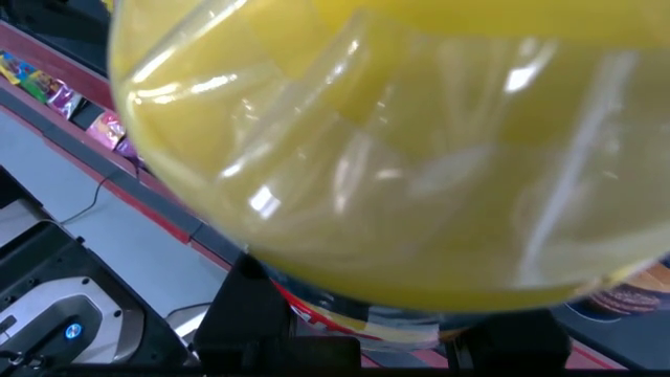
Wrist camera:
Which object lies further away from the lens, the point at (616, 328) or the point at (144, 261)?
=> I'd go with the point at (144, 261).
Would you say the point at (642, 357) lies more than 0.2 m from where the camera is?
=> Yep
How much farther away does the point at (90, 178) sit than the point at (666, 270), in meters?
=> Around 1.17 m deeper.
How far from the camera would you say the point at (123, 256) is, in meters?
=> 1.24 m or so.
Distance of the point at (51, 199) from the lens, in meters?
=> 1.34 m.
